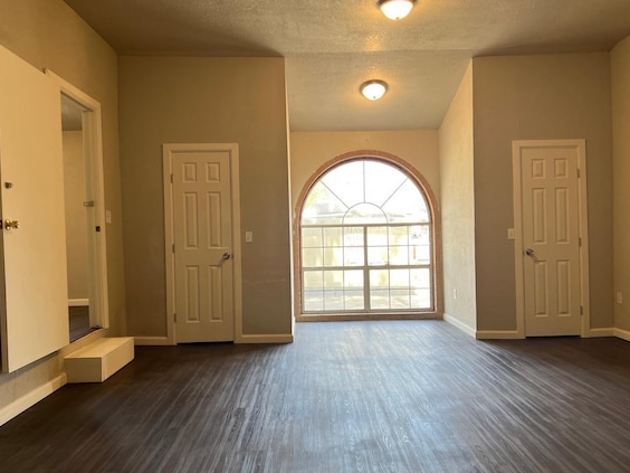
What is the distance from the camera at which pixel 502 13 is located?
413 cm

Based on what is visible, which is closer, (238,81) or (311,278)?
(238,81)

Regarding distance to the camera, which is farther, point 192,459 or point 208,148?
point 208,148

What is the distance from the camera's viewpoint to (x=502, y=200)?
4.96 metres

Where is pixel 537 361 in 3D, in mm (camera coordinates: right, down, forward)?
(1891, 1062, 3965)

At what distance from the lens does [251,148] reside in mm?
5027

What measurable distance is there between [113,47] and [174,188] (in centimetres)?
149

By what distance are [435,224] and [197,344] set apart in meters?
3.57

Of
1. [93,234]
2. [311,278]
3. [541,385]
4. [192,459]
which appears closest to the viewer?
[192,459]

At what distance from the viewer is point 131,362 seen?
423cm

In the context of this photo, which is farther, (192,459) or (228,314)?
(228,314)

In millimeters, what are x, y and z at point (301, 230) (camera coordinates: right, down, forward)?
(-196, -78, 6751)

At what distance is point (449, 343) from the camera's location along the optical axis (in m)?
4.75

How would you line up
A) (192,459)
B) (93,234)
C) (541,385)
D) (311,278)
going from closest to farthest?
(192,459) → (541,385) → (93,234) → (311,278)

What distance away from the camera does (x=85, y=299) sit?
679cm

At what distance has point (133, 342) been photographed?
4.46 metres

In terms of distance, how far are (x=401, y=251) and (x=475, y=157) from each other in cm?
209

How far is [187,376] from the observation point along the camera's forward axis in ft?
12.3

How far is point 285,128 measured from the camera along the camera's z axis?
5.06 meters

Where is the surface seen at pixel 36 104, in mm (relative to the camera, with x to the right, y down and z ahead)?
(-1851, -875, 3217)

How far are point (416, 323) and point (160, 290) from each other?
10.3ft

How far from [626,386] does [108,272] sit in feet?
14.4

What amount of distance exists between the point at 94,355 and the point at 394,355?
99.1 inches
